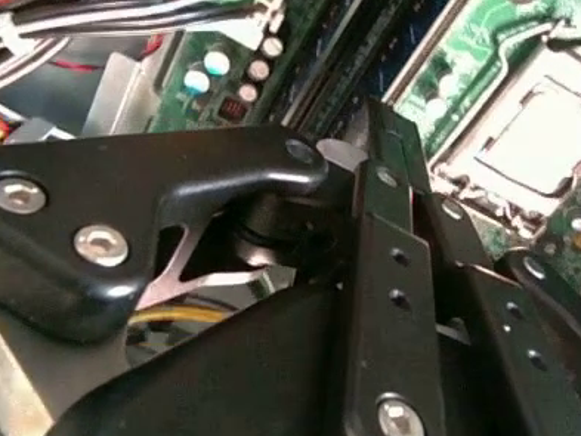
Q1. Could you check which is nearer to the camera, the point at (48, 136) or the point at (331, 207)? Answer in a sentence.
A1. Depth-wise, of the point at (48, 136) and the point at (331, 207), the nearer is the point at (331, 207).

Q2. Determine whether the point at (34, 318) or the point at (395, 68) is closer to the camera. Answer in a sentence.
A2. Out of the point at (34, 318) and the point at (395, 68), closest to the camera is the point at (34, 318).

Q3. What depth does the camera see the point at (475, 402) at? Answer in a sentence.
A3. The distance between the lens and the point at (475, 402) is 83 mm.

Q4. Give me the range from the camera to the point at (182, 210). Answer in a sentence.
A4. The point at (182, 210) lies at roughly 97 mm from the camera.

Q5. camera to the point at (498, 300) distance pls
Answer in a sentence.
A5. In this image, the depth of the point at (498, 300) is roughly 96 mm.

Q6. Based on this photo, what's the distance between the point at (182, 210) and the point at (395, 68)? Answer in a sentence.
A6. Measured in 3D, the distance from the point at (182, 210) to the point at (395, 68) is 88 mm.

